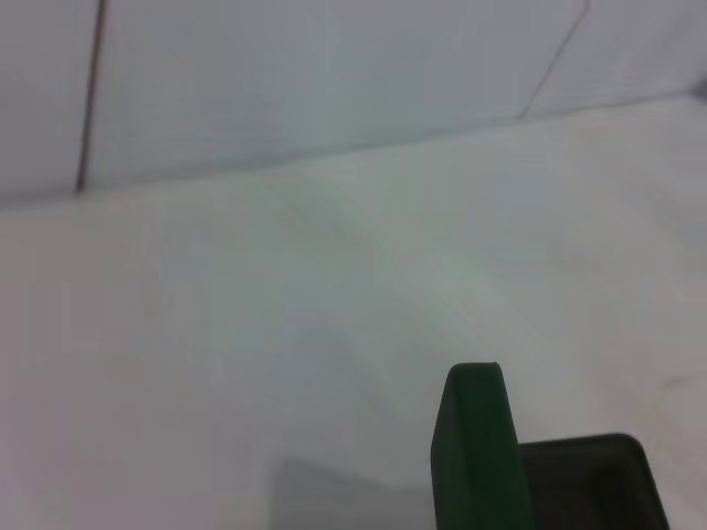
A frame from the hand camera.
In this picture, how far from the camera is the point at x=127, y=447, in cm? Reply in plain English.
Measured from the camera, the point at x=127, y=447 is 26.3 cm away.
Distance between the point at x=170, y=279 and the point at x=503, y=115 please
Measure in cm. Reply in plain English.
The point at x=170, y=279 and the point at x=503, y=115 sit about 34.5 cm from each other.
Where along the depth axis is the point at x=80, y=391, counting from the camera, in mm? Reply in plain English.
The range from the camera to the point at x=80, y=391 is 274 mm.
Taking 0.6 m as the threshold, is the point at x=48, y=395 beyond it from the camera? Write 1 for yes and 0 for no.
0
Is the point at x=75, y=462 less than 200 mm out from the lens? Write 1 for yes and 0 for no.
0
